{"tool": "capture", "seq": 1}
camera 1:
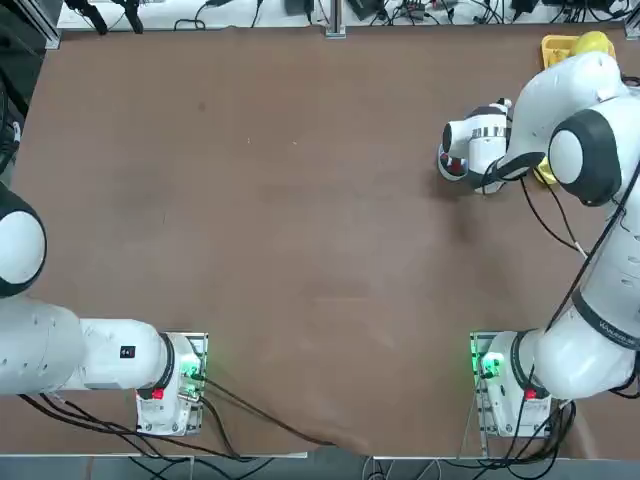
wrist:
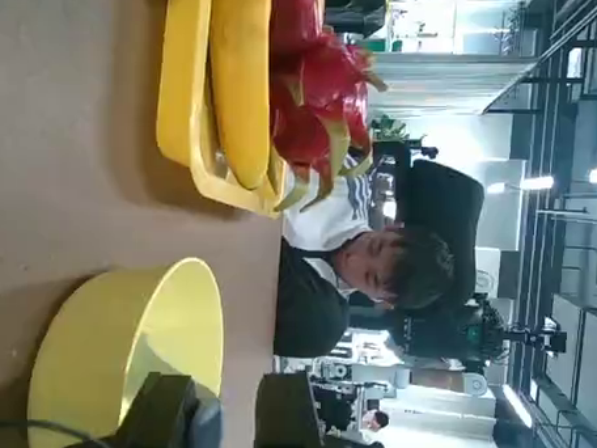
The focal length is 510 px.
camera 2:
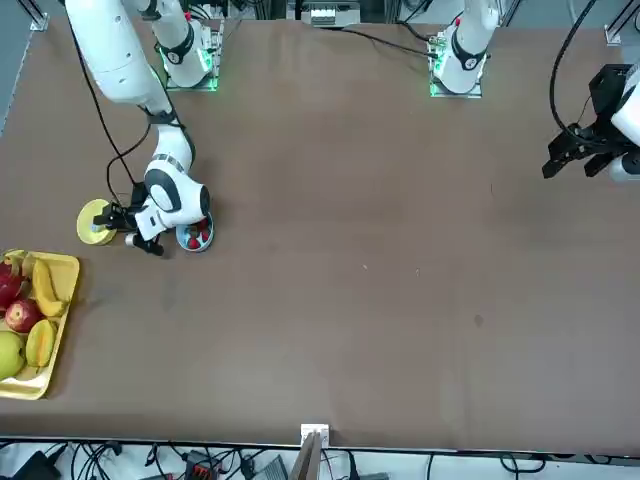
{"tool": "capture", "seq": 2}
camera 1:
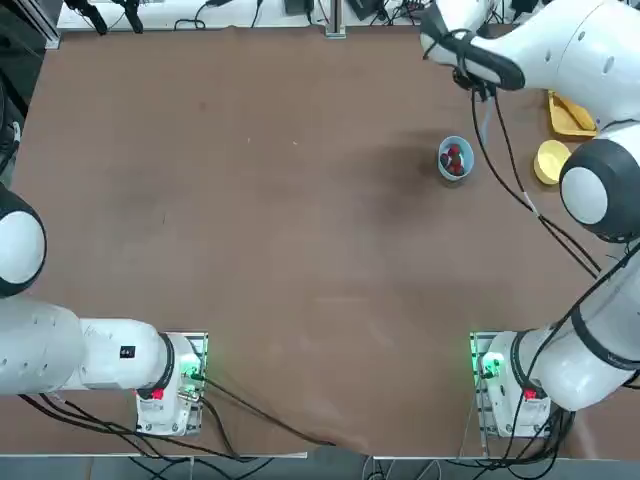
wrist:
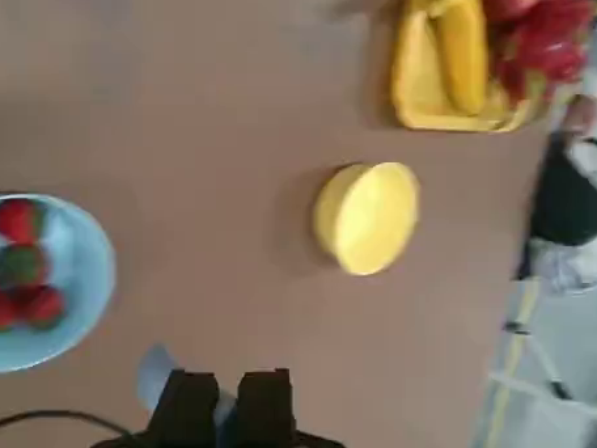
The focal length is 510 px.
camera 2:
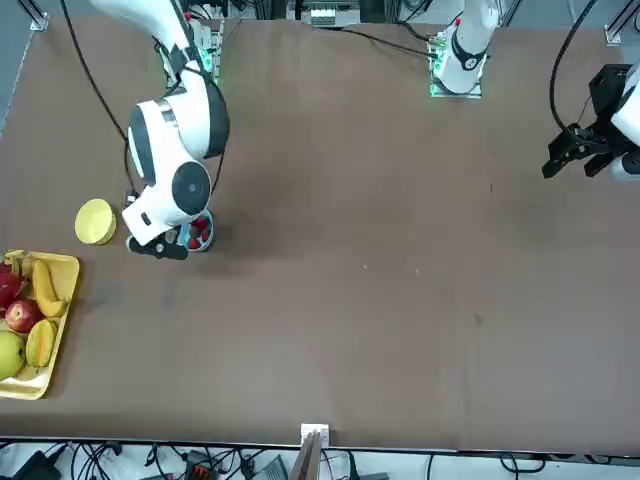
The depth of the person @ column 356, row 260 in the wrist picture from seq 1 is 1.13 m.
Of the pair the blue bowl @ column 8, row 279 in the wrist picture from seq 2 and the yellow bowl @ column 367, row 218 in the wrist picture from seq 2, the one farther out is the yellow bowl.
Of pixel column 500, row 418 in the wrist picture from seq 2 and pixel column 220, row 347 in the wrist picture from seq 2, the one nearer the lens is pixel column 220, row 347 in the wrist picture from seq 2.
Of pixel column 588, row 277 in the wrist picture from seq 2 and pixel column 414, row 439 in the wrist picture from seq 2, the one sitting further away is pixel column 588, row 277 in the wrist picture from seq 2.
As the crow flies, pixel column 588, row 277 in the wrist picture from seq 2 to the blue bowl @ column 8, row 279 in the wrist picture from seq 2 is 1.31 m.
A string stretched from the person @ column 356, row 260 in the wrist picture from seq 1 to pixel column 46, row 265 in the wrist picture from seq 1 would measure 0.97 m.
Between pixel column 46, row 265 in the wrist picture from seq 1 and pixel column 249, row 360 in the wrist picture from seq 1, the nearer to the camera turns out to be pixel column 46, row 265 in the wrist picture from seq 1.
